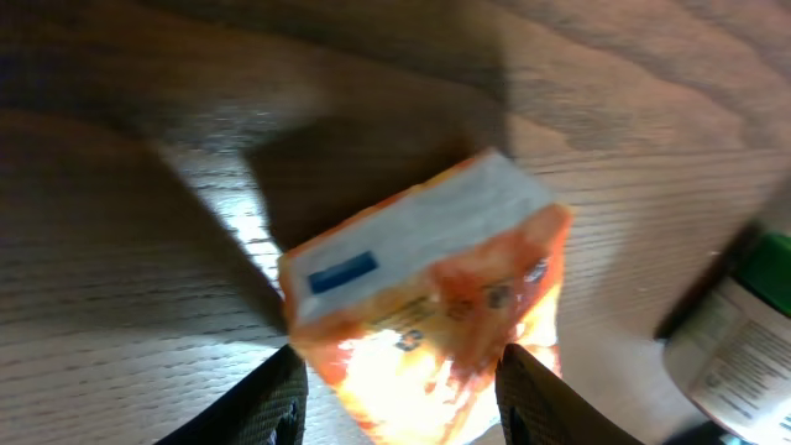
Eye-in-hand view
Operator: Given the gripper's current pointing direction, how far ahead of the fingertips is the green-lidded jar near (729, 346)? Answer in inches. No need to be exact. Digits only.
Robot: 3
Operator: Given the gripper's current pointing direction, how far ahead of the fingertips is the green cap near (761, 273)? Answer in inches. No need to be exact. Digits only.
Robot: 3
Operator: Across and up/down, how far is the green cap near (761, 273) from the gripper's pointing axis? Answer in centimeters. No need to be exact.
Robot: 16 to the right, 3 down
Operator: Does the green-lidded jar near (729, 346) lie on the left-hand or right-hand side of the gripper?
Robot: right
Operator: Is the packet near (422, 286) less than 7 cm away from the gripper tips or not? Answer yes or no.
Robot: Yes
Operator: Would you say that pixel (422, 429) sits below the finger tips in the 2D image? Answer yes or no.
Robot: Yes
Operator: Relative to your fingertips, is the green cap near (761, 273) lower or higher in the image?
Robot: Higher
